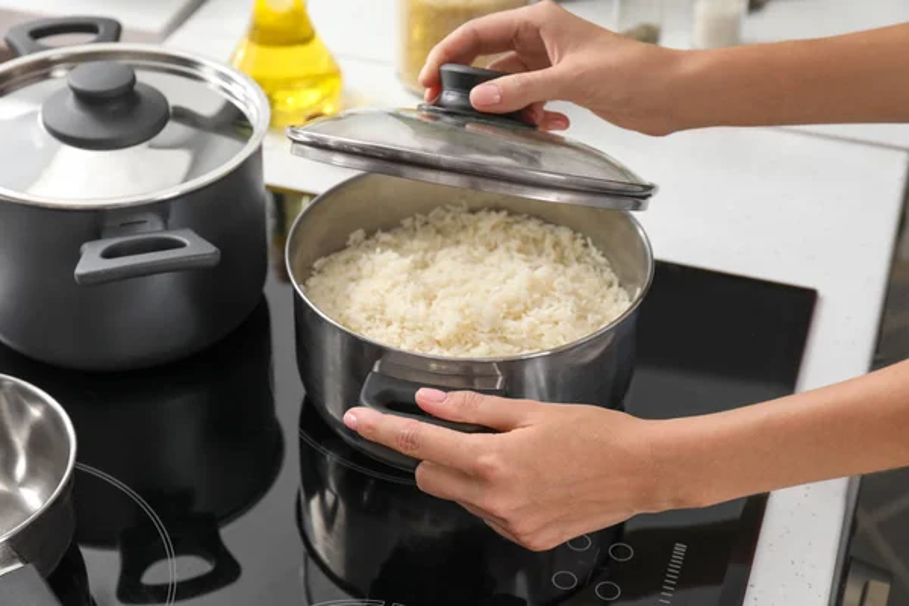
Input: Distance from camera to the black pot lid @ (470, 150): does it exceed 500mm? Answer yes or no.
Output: Yes.
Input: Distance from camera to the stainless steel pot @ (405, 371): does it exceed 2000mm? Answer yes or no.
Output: No.
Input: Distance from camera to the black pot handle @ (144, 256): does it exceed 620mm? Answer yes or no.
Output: Yes.
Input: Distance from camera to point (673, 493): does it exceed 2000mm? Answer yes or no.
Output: No.
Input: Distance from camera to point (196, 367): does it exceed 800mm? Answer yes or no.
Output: Yes.
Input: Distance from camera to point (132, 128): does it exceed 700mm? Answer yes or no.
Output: Yes.
